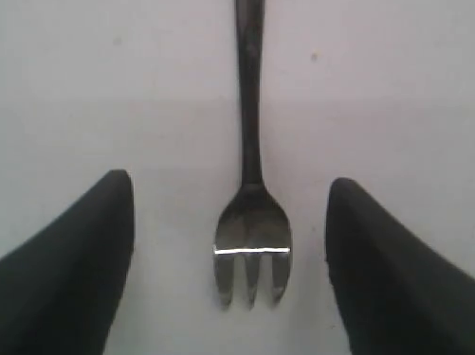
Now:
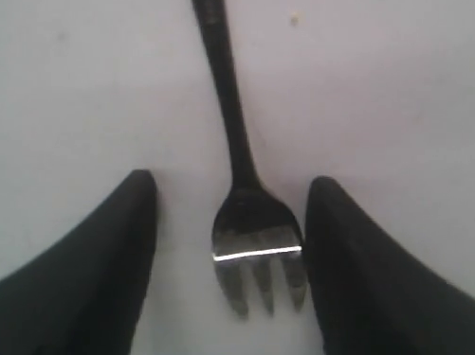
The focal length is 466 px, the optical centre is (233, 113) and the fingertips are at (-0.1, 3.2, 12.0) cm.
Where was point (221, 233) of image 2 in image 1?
[224, 229]
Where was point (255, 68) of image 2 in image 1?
[275, 93]
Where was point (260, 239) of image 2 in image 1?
[256, 238]
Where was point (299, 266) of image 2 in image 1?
[285, 265]
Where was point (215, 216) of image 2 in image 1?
[221, 213]
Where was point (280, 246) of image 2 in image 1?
[272, 246]
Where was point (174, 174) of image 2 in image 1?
[186, 176]
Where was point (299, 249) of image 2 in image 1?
[287, 250]
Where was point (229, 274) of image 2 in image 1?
[224, 267]
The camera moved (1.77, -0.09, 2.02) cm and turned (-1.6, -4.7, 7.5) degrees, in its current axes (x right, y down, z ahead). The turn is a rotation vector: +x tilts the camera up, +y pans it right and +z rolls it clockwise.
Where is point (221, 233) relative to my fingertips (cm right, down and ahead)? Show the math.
Same point in image 1: (224, 229)
Lens distortion: small
Without the rotation = (224, 229) rotated by (1.6, 4.7, -7.5) degrees = (276, 213)
Parallax in x = 276 - 221 = 55 px
Pixels from centre = 276 - 233 = 43 px
Depth = (focal length × move right - pixels from centre × move ahead) / parallax = (466 × 1.77 - 43 × 2.02) / 55 = (824.82 - 86.86) / 55 = 737.96 / 55 = 13.4 cm
Right of the camera = (x - centre x) × depth / focal length = (221 - 233) × 13.4 / 466 = -0.3 cm
Down from the camera = (y - centre y) × depth / focal length = (233 - 113) × 13.4 / 466 = 3.5 cm
Offset = (right, down, depth) - fingertips = (-0.3, 3.5, 13.4) - (-0.1, 3.2, 12.0) = (-0.2, 0.3, 1.4) cm
Between the fingers? maybe
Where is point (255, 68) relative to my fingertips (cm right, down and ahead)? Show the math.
Same point in image 1: (275, 93)
Lens distortion: small
Without the rotation = (275, 93) rotated by (1.6, 4.7, -7.5) degrees = (310, 72)
Parallax in x = 310 - 255 = 55 px
Pixels from centre = 310 - 233 = 77 px
Depth = (focal length × move right - pixels from centre × move ahead) / parallax = (466 × 1.77 - 77 × 2.02) / 55 = (824.82 - 155.54) / 55 = 669.28 / 55 = 12.2 cm
Right of the camera = (x - centre x) × depth / focal length = (255 - 233) × 12.2 / 466 = 0.6 cm
Down from the camera = (y - centre y) × depth / focal length = (68 - 113) × 12.2 / 466 = -1.2 cm
Offset = (right, down, depth) - fingertips = (0.6, -1.2, 12.2) - (-0.1, 3.2, 12.0) = (0.7, -4.4, 0.2) cm
Between the fingers? no
